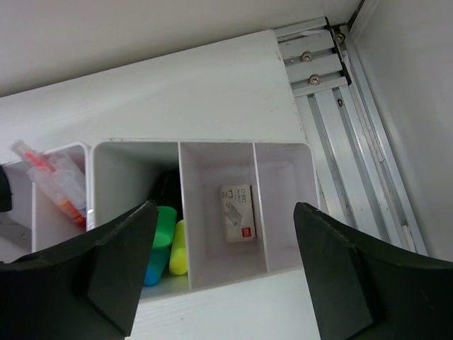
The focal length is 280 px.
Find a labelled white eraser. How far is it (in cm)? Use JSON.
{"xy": [235, 196], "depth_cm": 27.4}
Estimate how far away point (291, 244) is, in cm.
27.4
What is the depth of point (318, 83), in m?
0.32
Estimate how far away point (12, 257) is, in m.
0.21
